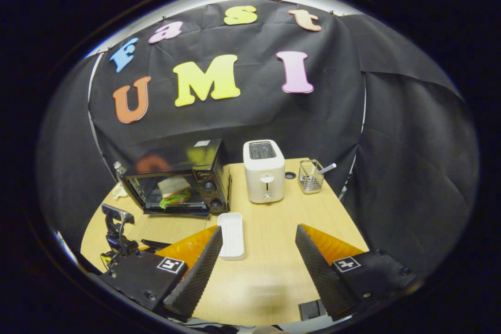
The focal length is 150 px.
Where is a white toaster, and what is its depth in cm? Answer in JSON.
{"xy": [262, 154], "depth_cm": 47.3}
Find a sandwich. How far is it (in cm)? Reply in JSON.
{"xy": [174, 186], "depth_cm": 46.5}
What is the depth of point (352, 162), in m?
0.875
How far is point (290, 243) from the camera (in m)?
0.348
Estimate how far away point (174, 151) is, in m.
0.477
